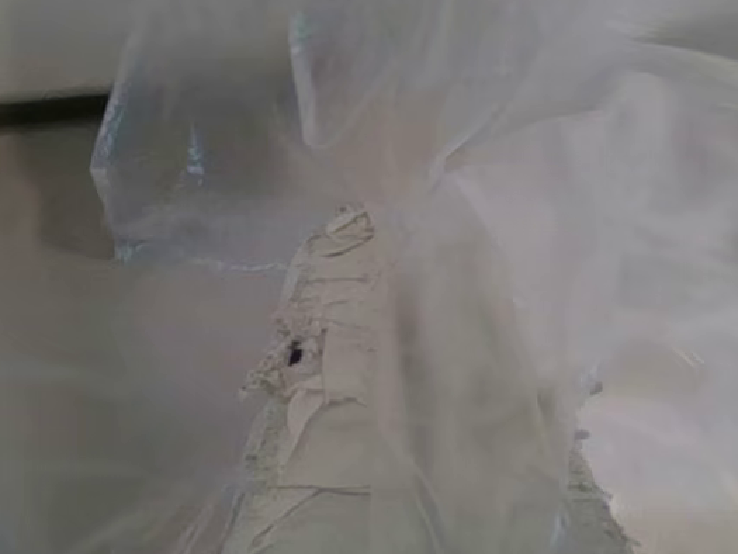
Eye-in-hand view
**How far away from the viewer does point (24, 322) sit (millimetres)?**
Depth: 654 mm.

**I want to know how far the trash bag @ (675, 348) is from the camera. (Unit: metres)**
Around 0.607 m.

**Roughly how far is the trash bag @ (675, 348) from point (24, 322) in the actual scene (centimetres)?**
approx 45.4 cm

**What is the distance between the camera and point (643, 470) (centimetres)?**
It's about 63.2 cm away.

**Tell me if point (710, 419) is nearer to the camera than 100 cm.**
yes

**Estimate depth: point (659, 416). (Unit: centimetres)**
It's roughly 62.9 cm from the lens.

